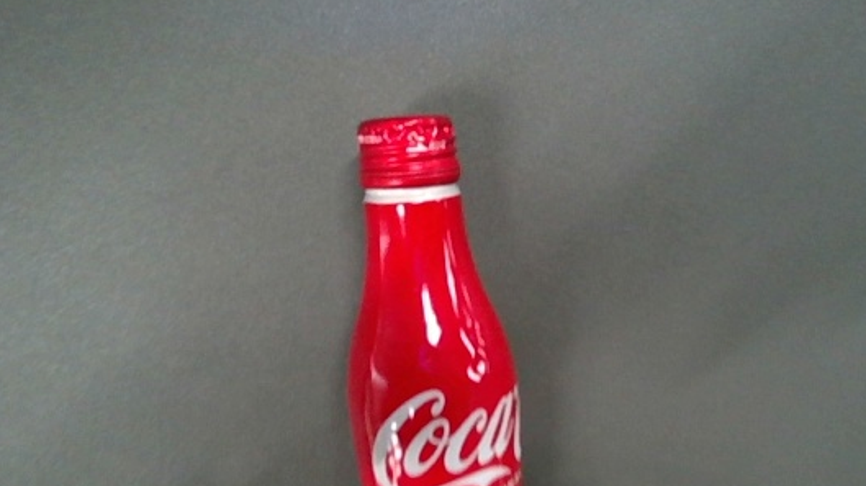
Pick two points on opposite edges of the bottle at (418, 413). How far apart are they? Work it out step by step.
Actual size ≈ 4.8 cm
Edge pixels: (351, 418), (519, 407)
Apparent size = √((519 − 351)² + (418 − 407)²) = 168 px
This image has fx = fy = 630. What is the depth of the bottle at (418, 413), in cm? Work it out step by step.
Depth = focal length × actual size ÷ apparent size = 630 × 4.8 ÷ 168 = 18.0 cm
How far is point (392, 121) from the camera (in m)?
0.161
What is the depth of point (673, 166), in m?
0.208
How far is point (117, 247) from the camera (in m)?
0.193
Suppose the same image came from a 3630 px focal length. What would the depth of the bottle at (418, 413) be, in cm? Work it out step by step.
Depth = focal length × actual size ÷ apparent size = 3630 × 4.8 ÷ 168 = 103.7 cm
